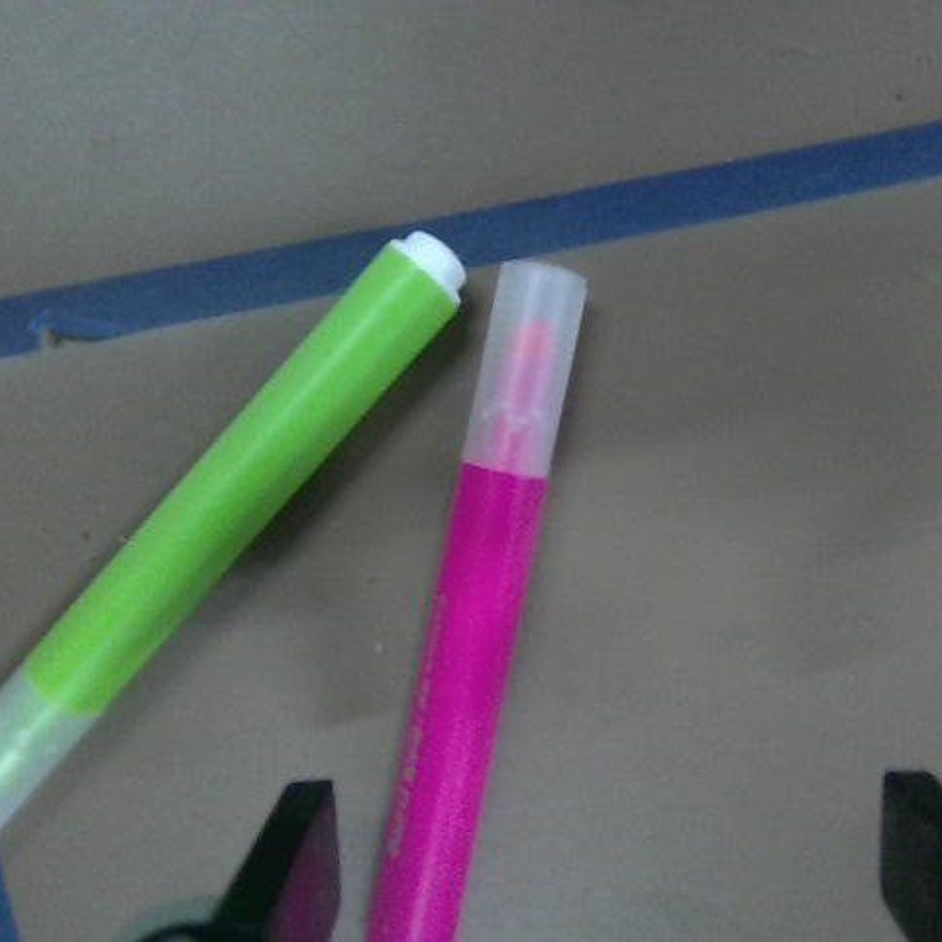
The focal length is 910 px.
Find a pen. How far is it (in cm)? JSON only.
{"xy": [438, 795], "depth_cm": 15.9}
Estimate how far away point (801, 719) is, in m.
0.17
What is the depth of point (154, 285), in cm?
16.0
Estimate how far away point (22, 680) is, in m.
0.15
